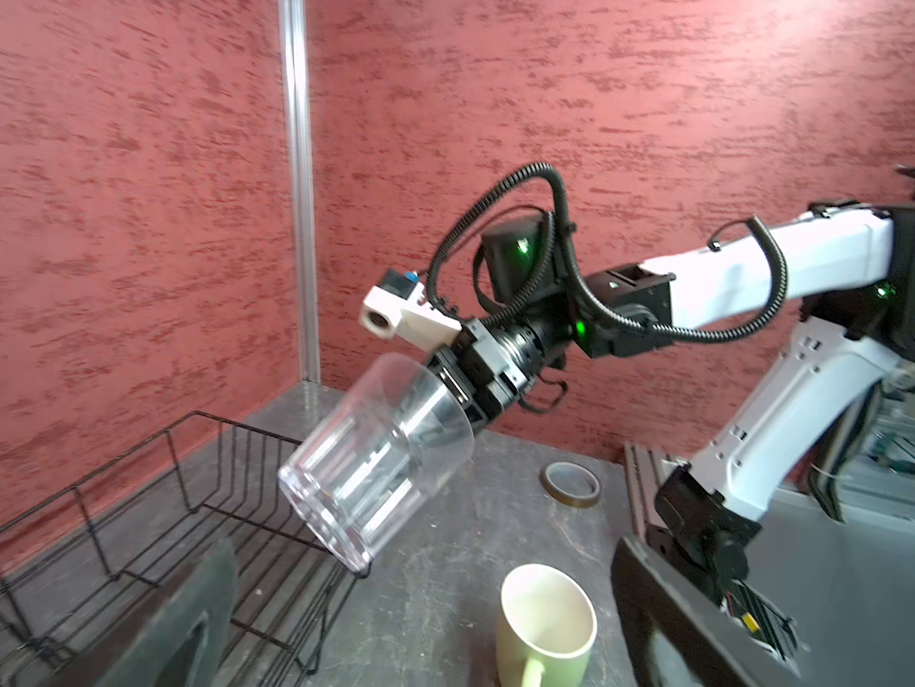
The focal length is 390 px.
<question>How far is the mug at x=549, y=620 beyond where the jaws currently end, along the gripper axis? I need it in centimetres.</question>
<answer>~16.0 centimetres.</answer>
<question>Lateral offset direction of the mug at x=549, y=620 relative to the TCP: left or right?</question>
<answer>Right.</answer>
